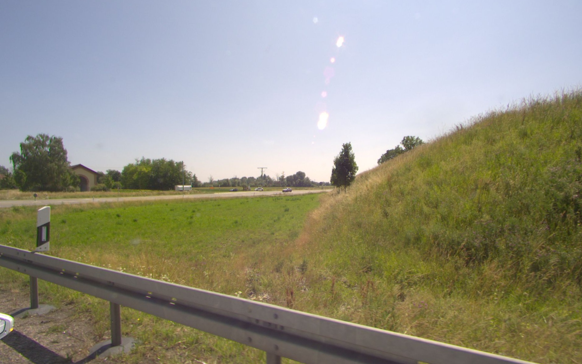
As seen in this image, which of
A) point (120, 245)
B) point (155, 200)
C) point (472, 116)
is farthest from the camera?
point (155, 200)

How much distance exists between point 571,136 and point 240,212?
36.4m

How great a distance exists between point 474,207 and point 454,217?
659 millimetres

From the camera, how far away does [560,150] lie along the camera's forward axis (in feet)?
32.4

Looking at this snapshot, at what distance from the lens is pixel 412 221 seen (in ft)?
38.3

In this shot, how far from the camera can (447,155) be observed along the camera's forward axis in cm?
1568

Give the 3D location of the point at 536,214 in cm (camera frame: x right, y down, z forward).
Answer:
(653, 84, 837)

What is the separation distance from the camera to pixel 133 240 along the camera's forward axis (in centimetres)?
2172

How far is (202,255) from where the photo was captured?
56.4 feet

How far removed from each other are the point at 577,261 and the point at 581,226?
2.77 ft

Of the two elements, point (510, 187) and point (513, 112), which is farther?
point (513, 112)

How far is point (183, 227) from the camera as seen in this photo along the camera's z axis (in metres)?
27.7

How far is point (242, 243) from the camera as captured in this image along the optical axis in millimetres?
20843

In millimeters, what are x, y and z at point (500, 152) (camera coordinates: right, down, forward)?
(7683, -1038, 11649)

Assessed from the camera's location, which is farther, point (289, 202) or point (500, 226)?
point (289, 202)

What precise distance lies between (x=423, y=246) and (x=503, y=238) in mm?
2313

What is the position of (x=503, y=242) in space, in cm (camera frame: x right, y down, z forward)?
(556, 153, 823)

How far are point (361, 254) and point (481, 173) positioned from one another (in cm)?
515

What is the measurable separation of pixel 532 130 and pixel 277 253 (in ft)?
38.3

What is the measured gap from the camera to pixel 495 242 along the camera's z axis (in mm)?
8399

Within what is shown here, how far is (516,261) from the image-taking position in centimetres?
729

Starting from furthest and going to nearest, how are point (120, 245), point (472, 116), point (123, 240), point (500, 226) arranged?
point (123, 240) → point (120, 245) → point (472, 116) → point (500, 226)
